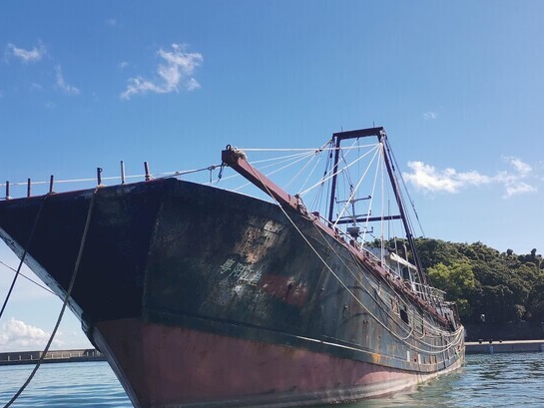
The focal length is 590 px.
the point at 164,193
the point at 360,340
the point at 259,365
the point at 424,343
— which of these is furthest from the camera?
the point at 424,343

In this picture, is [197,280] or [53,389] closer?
[197,280]

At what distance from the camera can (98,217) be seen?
470 inches

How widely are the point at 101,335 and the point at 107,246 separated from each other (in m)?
2.32

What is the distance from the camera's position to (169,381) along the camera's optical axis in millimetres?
12371

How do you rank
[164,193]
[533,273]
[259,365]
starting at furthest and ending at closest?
[533,273], [259,365], [164,193]

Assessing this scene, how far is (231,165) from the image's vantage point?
11.7 metres

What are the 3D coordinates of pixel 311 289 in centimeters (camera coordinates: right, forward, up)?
(95, 1501, -217)

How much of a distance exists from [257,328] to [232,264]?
5.83 feet

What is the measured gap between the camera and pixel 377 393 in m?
18.5

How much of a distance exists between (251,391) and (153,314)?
3235 mm

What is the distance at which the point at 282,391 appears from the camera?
1433cm

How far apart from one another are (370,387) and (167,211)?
9.59 m

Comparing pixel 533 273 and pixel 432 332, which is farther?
pixel 533 273

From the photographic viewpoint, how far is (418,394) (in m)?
20.3

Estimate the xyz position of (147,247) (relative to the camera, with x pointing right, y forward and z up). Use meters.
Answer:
(-2.53, 11.77, -0.90)

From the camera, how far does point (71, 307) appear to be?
45.7 ft

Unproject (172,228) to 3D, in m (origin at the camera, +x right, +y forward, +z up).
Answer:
(-2.05, 11.94, -0.52)

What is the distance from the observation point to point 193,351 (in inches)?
495

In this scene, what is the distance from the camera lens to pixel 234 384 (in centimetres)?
1328

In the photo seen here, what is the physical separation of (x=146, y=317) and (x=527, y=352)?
2263 inches

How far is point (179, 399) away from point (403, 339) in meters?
11.9

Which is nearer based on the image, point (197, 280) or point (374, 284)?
point (197, 280)
